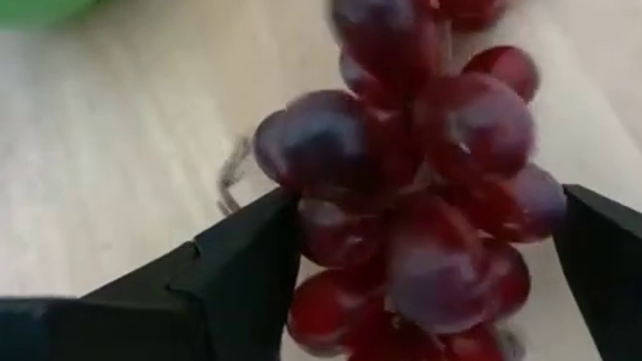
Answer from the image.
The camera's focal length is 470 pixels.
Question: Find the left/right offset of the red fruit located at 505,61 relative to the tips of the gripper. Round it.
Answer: right: 2 cm

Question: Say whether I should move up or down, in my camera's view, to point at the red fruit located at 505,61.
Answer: up

